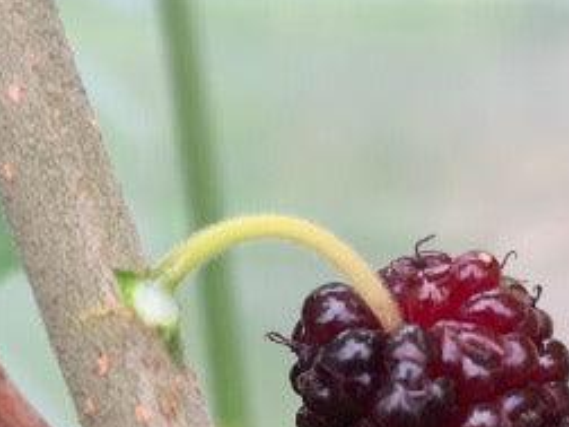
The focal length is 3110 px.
i need the depth for the fruit stalk at (285, 233)
Use mm. Digits only. -> 168
Is distance camera to the spot at pixel (114, 333) smaller than 98 millimetres? -> Nope
Roughly how far is the spot at pixel (515, 373) from the fruit stalk at (285, 233) in the actual scene? Use mm. Digits only. -> 16
Tell me how far into the scene the spot at pixel (84, 260) sits, measured from the camera. Use mm. Digits only. -> 168
distance from camera to the spot at pixel (506, 326)? Use mm. Digits only. -> 175
Along the viewing direction, how far away is the spot at pixel (515, 373)? Use mm. Digits only. -> 173
